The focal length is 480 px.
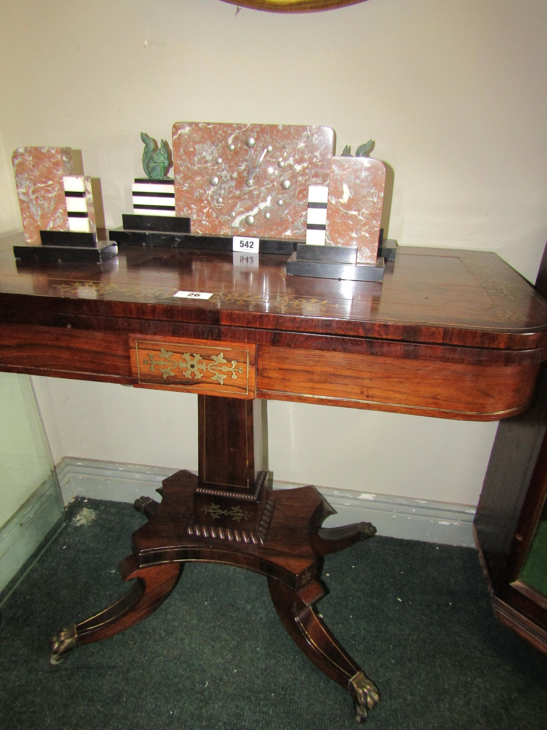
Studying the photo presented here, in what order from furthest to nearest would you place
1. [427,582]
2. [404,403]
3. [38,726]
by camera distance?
1. [427,582]
2. [38,726]
3. [404,403]

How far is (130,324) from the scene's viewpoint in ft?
2.80

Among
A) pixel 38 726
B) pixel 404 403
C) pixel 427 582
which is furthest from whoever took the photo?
pixel 427 582

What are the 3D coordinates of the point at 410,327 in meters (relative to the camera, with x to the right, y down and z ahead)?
(0.22, -0.06, 0.76)

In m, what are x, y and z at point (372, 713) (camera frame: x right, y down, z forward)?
(0.23, 0.82, 1.12)

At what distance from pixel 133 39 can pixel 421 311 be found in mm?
1049

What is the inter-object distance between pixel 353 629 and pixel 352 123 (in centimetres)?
135

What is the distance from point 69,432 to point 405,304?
4.41ft

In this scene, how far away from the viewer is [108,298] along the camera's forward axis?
849mm

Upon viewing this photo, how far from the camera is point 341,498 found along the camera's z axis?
1620 millimetres

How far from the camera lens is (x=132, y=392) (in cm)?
160

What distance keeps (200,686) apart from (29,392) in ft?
3.31

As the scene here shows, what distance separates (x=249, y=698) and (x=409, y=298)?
3.29 feet

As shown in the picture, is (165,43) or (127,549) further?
(127,549)

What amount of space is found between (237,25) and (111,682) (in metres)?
1.64

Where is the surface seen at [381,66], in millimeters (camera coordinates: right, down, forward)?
(263, -727, 1171)

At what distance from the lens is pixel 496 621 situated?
135 cm

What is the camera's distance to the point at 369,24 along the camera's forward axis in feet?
3.76

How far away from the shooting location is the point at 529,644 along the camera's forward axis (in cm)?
128

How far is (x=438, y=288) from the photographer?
956 mm

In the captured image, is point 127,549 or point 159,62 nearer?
point 159,62

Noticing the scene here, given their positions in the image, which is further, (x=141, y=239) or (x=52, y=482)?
(x=52, y=482)

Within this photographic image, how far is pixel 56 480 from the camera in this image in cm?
167
